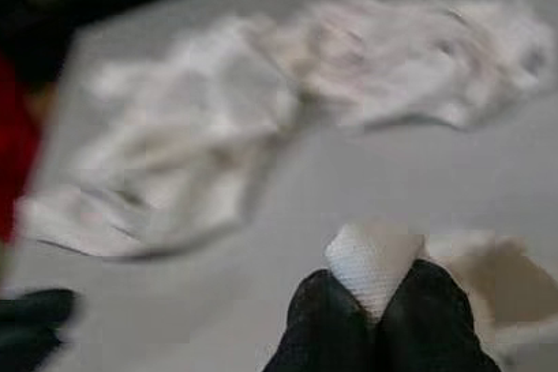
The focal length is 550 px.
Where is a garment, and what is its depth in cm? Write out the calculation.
Pixel: (201, 115)
Edges: (23, 207), (524, 1)
Size in the image = √((524 - 23)² + (207 - 1)²) = 542 px
True size ≈ 51.1 cm
Distance from the camera = focal length · true size / size in the image = 550 · 51.1 / 542 = 51.9 cm
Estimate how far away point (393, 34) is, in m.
0.50
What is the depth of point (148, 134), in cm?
47.2
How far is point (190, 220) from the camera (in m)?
0.42
